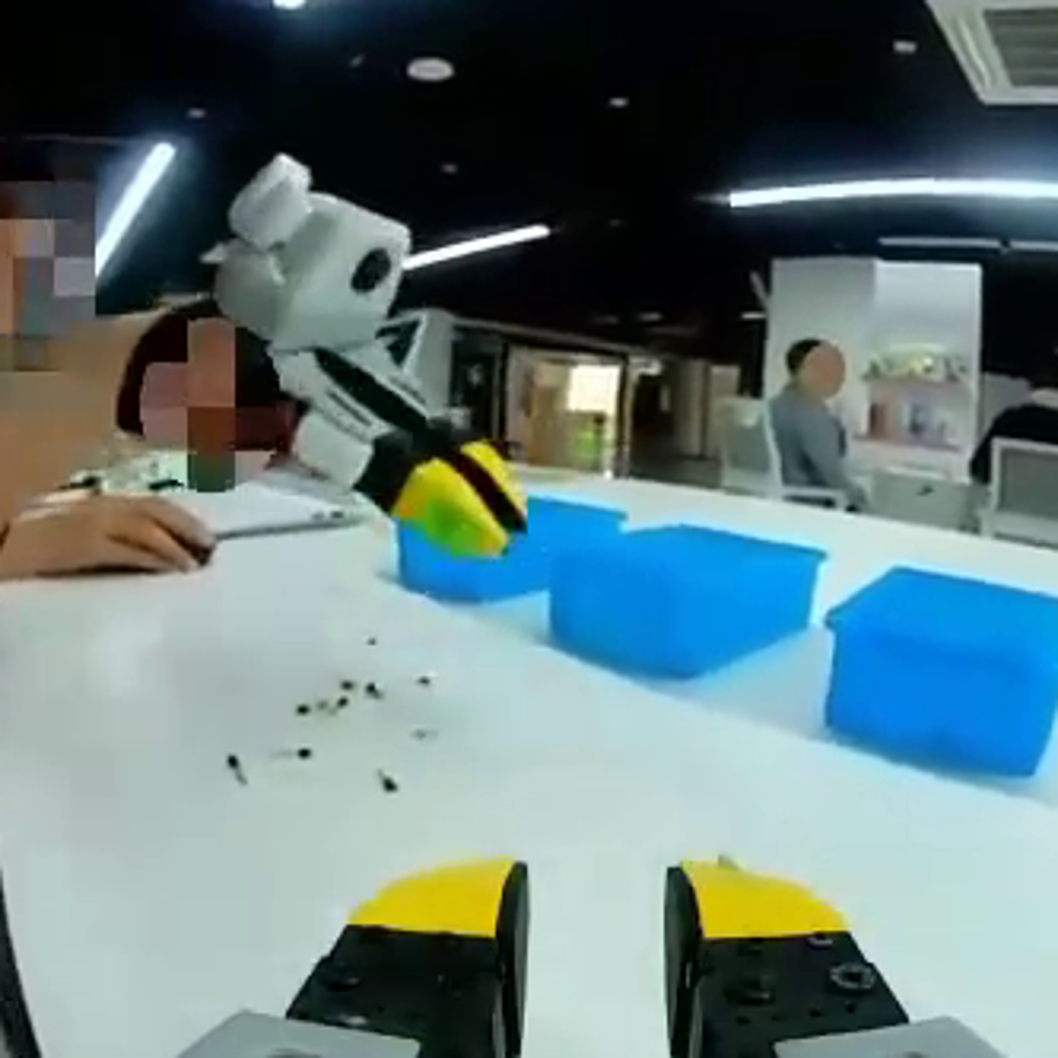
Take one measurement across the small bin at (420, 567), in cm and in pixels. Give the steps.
Physical size: about 17.8 cm
Edges: (398, 573), (616, 528)
Size in pixels = sqrt((616 - 398)^2 + (573 - 528)^2) = 223 px
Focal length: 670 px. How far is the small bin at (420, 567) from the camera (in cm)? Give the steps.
Depth = focal length * physical size / size in pixels = 670 * 17.8 / 223 = 53.5 cm
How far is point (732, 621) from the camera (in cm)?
37.0
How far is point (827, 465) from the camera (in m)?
2.615
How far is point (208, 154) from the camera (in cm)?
324.8
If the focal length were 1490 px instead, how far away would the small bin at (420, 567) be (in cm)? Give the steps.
Depth = focal length * physical size / size in pixels = 1490 * 17.8 / 223 = 118.9 cm
